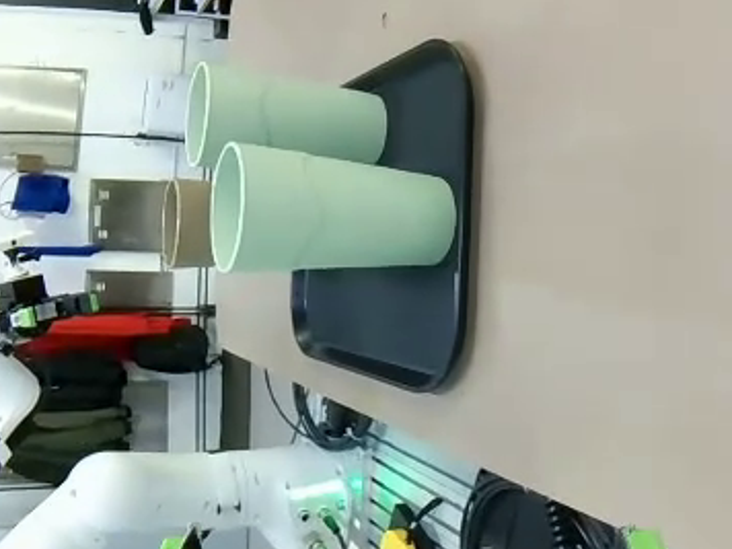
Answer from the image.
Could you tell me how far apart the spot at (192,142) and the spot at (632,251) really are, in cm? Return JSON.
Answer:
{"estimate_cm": 39.0}
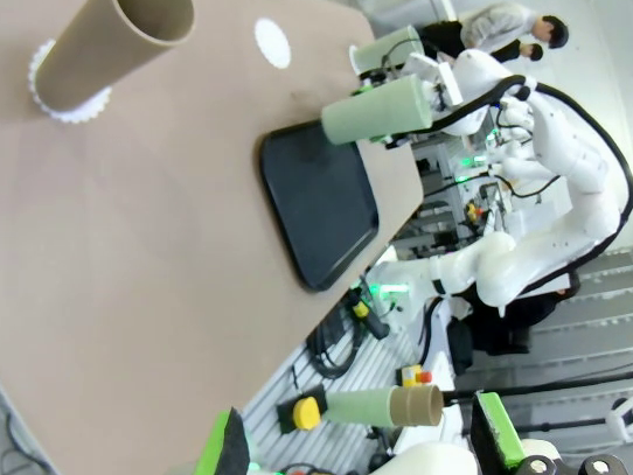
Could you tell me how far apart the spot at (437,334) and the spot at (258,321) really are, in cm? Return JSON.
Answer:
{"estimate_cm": 106.8}
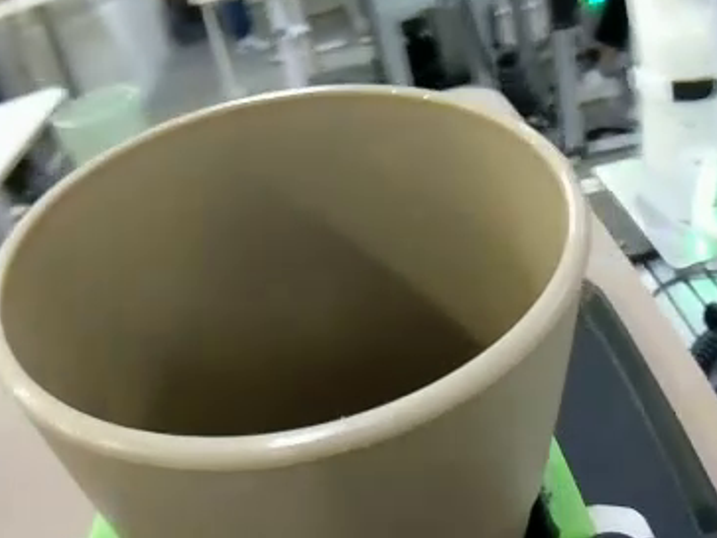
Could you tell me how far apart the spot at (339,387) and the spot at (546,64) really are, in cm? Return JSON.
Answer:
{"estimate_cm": 250.4}
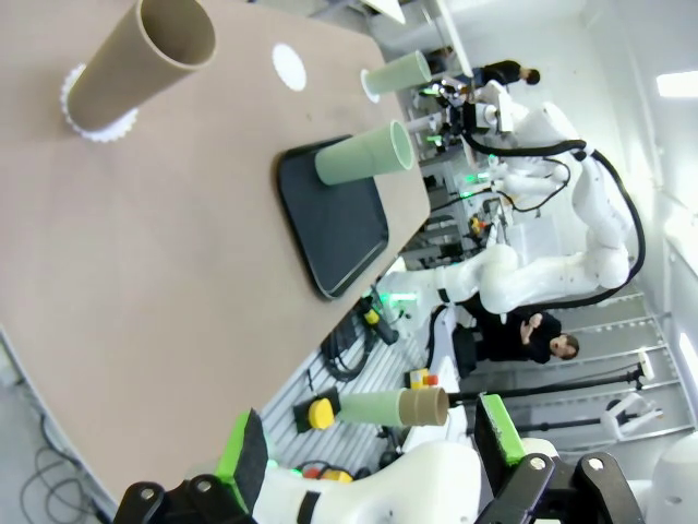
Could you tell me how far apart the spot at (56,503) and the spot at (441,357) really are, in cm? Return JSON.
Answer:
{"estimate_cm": 130.4}
